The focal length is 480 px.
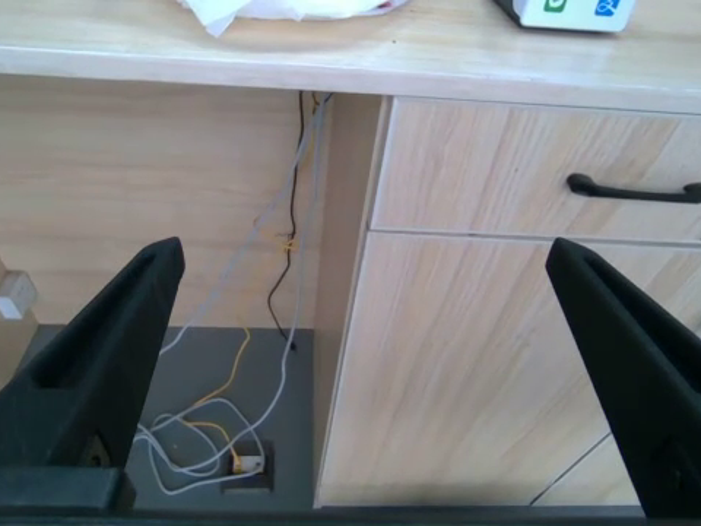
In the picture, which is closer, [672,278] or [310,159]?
[672,278]

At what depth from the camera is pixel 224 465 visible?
1088 millimetres

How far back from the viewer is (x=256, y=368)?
123.8 cm

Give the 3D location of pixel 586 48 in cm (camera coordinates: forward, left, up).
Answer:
(41.6, -19.3, 17.5)

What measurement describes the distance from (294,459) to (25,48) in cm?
98.5

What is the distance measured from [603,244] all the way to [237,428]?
3.027ft

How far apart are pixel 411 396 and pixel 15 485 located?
0.643 m

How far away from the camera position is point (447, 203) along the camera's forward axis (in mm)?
436

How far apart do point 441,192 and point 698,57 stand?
24.0 centimetres

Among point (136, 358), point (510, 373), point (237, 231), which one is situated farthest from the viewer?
point (237, 231)

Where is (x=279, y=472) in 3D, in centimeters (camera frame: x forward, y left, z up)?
(109.0, 15.7, -46.7)

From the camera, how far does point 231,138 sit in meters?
0.919

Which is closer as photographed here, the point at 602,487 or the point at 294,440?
the point at 602,487

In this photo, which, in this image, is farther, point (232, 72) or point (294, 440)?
point (294, 440)

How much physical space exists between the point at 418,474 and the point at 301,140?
2.081 ft

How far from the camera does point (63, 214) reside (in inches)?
40.60

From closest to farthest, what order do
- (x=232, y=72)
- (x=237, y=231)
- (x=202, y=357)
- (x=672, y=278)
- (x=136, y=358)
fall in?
(x=136, y=358) < (x=232, y=72) < (x=672, y=278) < (x=237, y=231) < (x=202, y=357)

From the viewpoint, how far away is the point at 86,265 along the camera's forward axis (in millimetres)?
1143

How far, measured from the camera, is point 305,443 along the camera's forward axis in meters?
1.134

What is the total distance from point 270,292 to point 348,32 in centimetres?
89.9

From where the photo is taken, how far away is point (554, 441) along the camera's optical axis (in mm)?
797

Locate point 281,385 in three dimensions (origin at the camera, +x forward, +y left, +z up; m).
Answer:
(1.214, 0.171, -0.303)

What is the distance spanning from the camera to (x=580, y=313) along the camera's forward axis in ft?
0.388
